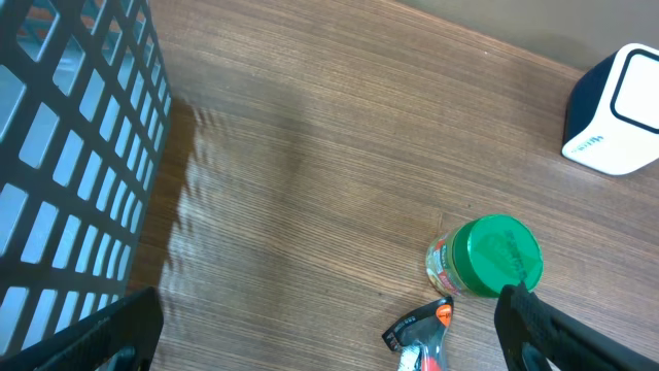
From the camera's point of view, which is nearer: the point at (183, 132) or the point at (163, 303)? Format: JSON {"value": "point at (163, 303)"}
please estimate depth for the point at (153, 97)
Report lengths in inches. Format: JSON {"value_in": 10.5}
From this vantage point, how far off is the point at (422, 65) (inches)? Format: JSON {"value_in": 17.1}
camera to the point at (642, 292) distance pls
Report lengths in inches. Format: JSON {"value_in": 14.4}
Camera-to-point at (370, 311) range (inches)? Format: JSON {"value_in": 12.5}
Depth estimate for the point at (133, 143), please. Report lengths in inches. Format: JSON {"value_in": 9.4}
